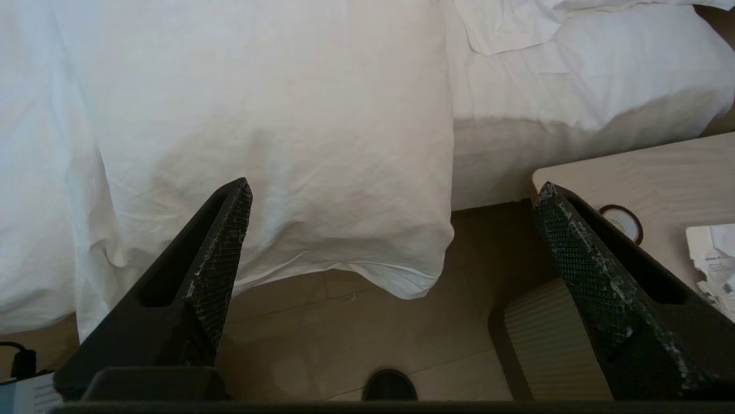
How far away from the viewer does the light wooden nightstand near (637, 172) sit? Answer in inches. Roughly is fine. 18 in
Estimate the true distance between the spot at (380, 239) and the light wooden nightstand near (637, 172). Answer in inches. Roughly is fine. 14 in
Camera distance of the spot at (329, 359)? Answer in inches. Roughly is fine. 31 in
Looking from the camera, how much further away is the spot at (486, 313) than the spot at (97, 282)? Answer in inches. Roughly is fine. 21 in
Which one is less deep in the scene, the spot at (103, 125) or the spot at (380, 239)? the spot at (103, 125)
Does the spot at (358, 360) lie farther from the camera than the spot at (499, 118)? yes
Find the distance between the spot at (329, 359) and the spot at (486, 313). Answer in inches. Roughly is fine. 14 in
